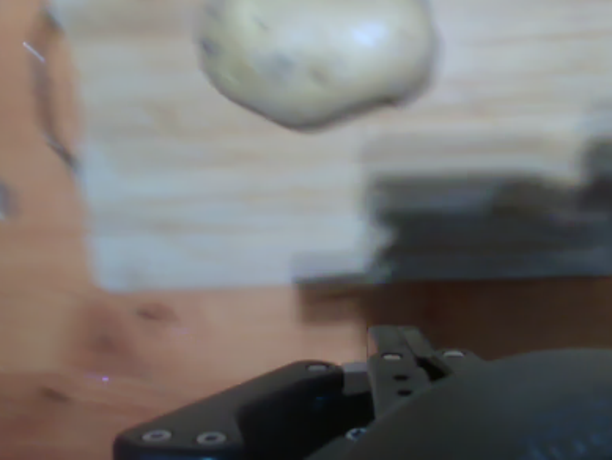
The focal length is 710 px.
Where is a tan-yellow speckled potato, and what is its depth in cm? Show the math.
Location: (317, 32)
Edge pixels: (207, 72), (428, 3)
Size in pixels = √((428 - 207)² + (72 - 3)²) = 232 px
Actual size ≈ 11.6 cm
Distance = focal length · actual size / size in pixels = 710 · 11.6 / 232 = 35.5 cm
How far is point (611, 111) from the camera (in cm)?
38.7
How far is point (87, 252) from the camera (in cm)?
45.5
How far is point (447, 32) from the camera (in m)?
0.391
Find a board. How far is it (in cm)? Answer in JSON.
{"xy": [225, 194], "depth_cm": 42.4}
